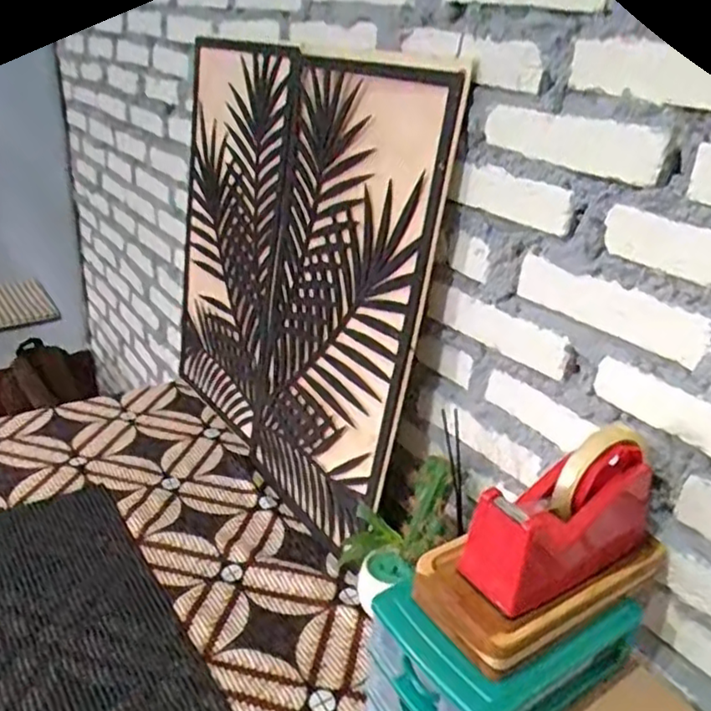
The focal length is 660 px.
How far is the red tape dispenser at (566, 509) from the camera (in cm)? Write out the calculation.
Endpoints: (461, 574), (653, 473)
True size ≈ 16.9 cm
Size in the image = √((653 - 461)² + (574 - 473)²) = 217 px
Depth = focal length × true size / size in the image = 660 × 16.9 / 217 = 51.4 cm
